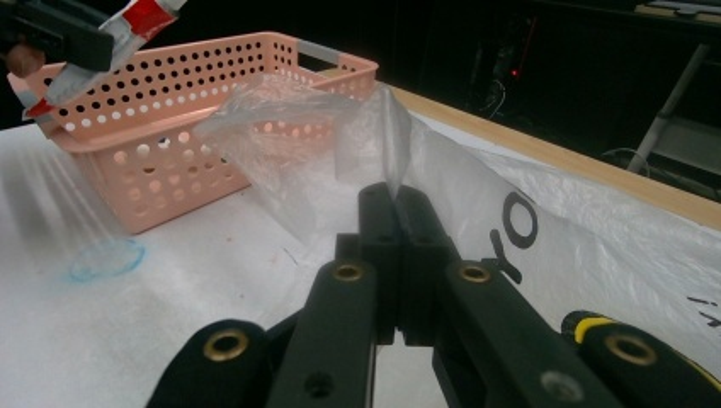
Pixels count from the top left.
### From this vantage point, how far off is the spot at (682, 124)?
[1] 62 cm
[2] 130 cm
2

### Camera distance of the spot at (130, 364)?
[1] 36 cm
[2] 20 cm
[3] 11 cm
2

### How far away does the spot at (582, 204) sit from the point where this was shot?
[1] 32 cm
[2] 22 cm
1

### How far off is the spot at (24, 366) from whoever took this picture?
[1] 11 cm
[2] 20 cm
2

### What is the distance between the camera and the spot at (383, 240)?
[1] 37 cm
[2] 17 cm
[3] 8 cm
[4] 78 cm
3

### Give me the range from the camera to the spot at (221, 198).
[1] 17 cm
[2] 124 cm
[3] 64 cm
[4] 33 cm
4

